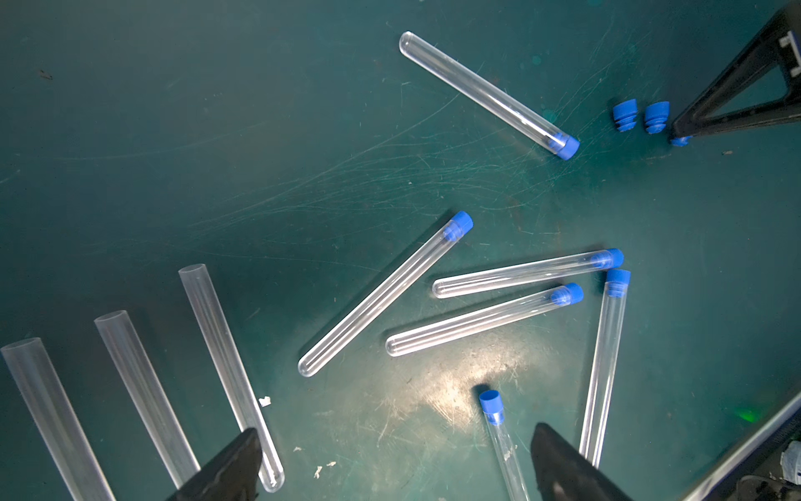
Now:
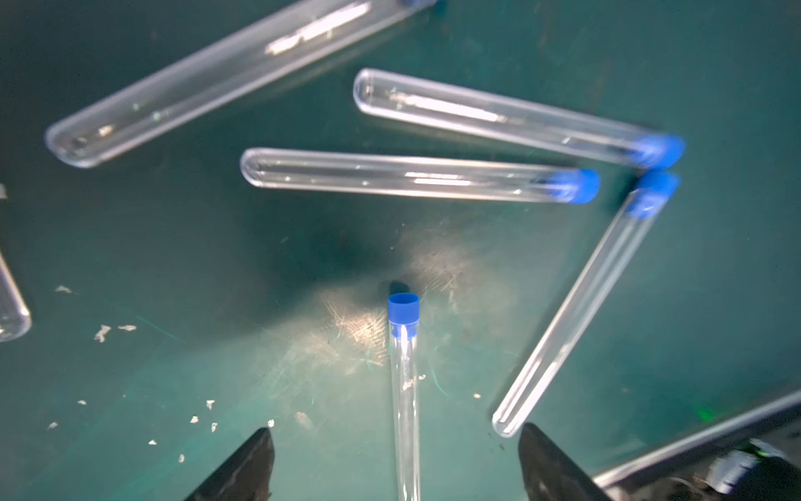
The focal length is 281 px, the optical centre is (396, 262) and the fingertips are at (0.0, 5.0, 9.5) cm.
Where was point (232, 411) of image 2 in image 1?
out of view
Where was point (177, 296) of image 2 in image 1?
[357, 434]
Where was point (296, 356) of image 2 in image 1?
[430, 455]
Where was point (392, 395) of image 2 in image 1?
[500, 466]
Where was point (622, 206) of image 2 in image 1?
[603, 292]
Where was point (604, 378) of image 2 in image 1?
[649, 410]
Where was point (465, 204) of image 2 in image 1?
[507, 325]
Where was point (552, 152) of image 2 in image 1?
[547, 280]
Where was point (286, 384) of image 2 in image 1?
[428, 478]
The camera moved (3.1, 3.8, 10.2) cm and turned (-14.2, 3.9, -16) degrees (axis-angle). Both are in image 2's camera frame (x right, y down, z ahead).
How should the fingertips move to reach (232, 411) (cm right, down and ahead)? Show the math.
Same point in image 1: out of view, so can't triangulate
Estimated depth ≈ 14.7 cm
Right of the camera ≈ -8.6 cm
Down from the camera ≈ 7.3 cm
From the fingertips = (right, down, depth) - fingertips = (-8.6, 7.3, 14.7) - (0.0, 5.0, 9.5) = (-8.6, 2.3, 5.2) cm
Would the fingertips close on that exact spot? no
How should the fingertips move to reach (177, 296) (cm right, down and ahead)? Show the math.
Same point in image 1: (357, 434)
Lens distortion: small
With the camera's turn undone = (357, 434) rotated by (14.2, -3.9, 16) degrees = (309, 334)
Disparity in x = 309 - 177 = 132 px
Pixels from centre = 309 - 396 = -87 px
Depth = (focal length * move right - pixels from centre * move ahead) / disparity = (281 * 3.1 - (-87) * 10.2) / 132 = (871.1 - (-887.4)) / 132 = 1758.5 / 132 = 13.3 cm
Right of the camera = (x - centre x) * depth / focal length = (177 - 396) * 13.3 / 281 = -10.4 cm
Down from the camera = (y - centre y) * depth / focal length = (296 - 262) * 13.3 / 281 = 1.6 cm
From the fingertips = (right, down, depth) - fingertips = (-10.4, 1.6, 13.3) - (0.0, 5.0, 9.5) = (-10.4, -3.4, 3.8) cm
Would the fingertips close on that exact spot? no
